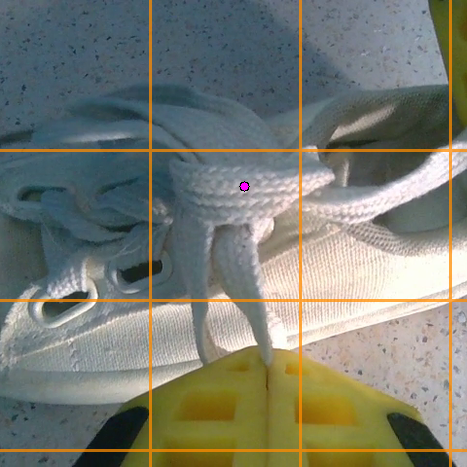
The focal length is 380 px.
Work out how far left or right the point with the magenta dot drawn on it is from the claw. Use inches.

left by 0.2 inches

